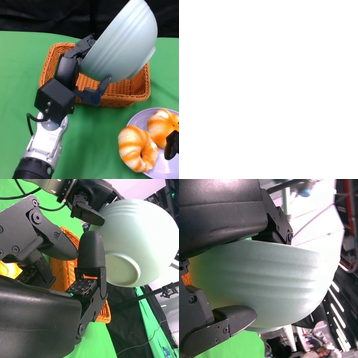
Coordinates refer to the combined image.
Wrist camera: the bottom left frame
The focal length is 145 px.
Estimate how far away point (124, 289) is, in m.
0.941
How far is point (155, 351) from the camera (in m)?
0.720
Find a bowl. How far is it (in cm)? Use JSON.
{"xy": [138, 250], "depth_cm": 24.9}
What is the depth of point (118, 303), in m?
0.925
